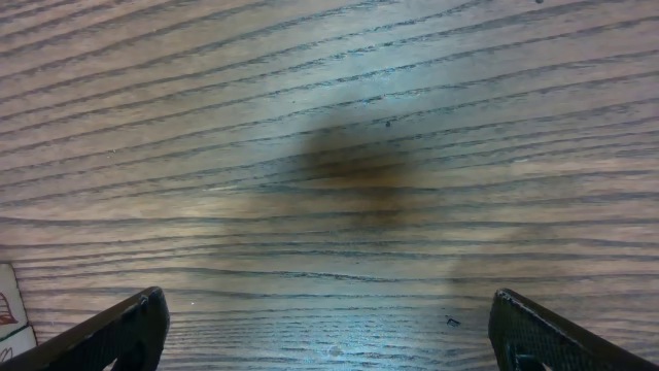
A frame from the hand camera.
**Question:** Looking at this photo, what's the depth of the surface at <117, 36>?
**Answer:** approx. 13.1 cm

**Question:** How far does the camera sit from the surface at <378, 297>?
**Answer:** approx. 13.4 cm

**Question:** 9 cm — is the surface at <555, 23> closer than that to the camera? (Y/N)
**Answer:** N

